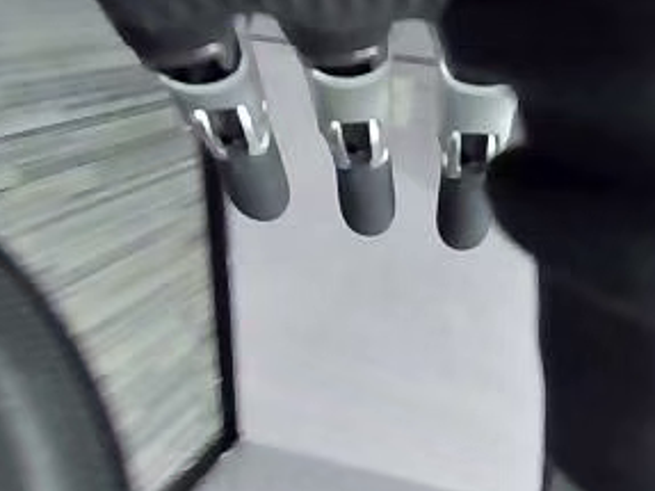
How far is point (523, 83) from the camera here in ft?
0.202

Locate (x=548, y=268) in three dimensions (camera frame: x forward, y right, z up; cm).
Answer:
(6.3, 2.1, -0.2)

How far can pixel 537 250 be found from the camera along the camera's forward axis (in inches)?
2.46

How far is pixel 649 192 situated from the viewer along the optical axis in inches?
2.17

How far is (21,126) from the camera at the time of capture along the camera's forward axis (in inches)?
42.51

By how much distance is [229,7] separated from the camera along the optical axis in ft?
0.314

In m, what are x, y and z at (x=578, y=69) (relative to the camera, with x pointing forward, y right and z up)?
(0.057, 0.021, 0.015)

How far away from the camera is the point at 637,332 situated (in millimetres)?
59

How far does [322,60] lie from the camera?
14.1cm

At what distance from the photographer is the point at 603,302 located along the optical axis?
0.060 metres

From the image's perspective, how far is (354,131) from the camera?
0.582 ft
